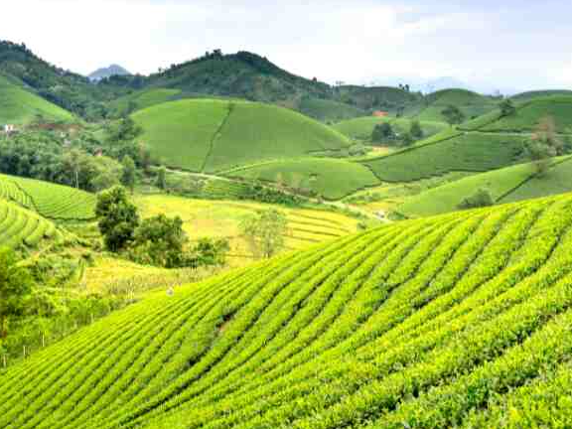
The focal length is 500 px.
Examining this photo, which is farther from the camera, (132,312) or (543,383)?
(132,312)

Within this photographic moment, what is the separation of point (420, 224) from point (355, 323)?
1101 cm

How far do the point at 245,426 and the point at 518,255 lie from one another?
12.6 meters

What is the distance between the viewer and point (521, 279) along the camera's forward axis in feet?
57.1

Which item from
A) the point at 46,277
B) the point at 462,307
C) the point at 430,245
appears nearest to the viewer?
the point at 462,307

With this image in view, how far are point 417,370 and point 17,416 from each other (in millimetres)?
20999

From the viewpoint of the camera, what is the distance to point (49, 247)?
71.0 m

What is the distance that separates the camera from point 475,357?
1190 cm

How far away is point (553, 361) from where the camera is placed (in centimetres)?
1051

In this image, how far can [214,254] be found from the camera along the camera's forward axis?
75.7m

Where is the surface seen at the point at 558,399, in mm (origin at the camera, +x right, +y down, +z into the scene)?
(3899, 2698, 8264)

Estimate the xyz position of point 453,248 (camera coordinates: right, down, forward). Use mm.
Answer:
(6844, 1389, 22734)

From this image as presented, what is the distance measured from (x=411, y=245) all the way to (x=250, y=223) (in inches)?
2172

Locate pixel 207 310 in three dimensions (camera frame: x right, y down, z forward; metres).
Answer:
(-4.31, 4.95, 26.02)

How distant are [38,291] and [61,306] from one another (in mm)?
5521

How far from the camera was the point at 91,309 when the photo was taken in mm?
43668

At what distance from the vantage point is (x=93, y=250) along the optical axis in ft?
249

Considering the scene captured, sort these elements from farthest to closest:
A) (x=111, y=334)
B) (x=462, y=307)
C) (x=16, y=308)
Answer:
(x=16, y=308)
(x=111, y=334)
(x=462, y=307)

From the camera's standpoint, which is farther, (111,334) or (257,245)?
(257,245)

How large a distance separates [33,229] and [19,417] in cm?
5804

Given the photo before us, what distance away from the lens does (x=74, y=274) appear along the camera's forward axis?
6305 centimetres

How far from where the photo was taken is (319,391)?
12477 millimetres
